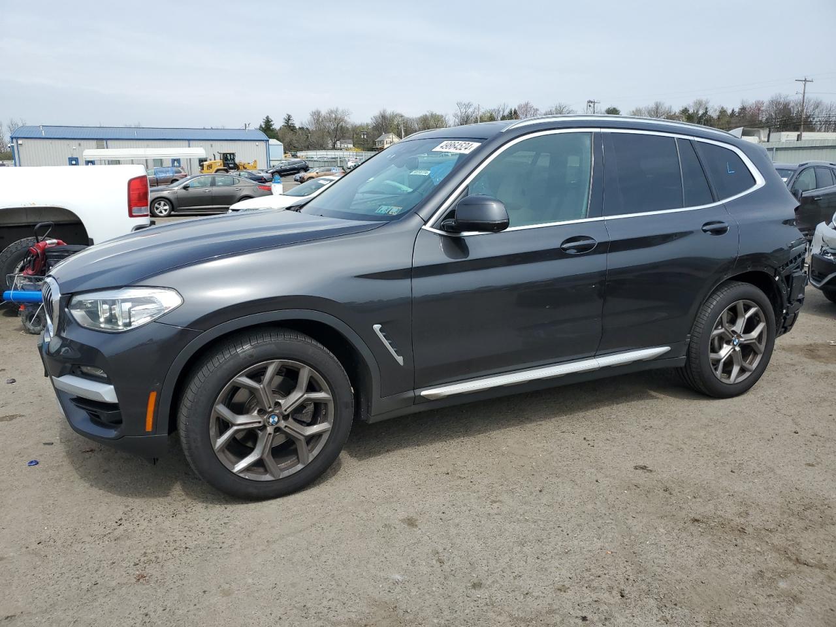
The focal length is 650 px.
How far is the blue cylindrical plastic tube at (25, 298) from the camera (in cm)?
577.0
